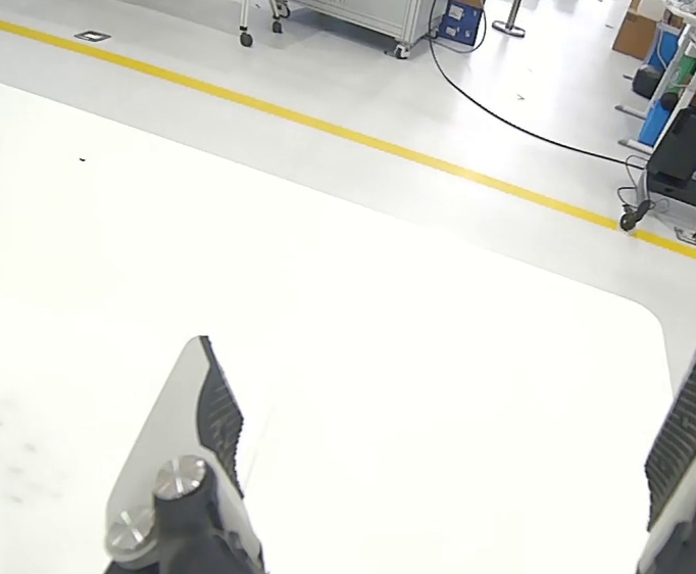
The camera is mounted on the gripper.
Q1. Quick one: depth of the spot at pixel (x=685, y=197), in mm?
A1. Approximately 2016 millimetres.

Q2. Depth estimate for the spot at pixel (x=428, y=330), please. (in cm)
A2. Approximately 38.3 centimetres.

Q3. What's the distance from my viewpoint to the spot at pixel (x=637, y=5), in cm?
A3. Approximately 478.4 centimetres.

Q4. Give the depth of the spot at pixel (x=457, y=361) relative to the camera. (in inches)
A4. Approximately 14.3 inches.

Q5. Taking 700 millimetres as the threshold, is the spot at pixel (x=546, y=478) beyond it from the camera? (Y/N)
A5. N.

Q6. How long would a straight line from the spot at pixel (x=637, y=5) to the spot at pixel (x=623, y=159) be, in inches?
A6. Approximately 140.8 inches.

